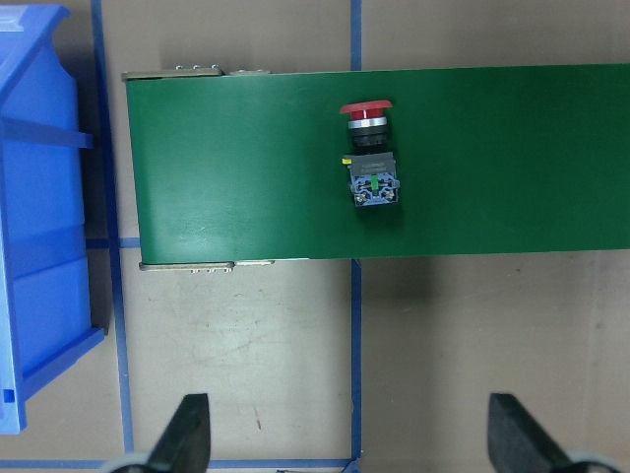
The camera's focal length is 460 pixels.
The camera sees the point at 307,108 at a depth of 14.3 in.
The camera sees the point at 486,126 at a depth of 14.4 in.
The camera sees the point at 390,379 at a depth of 18.4 in.
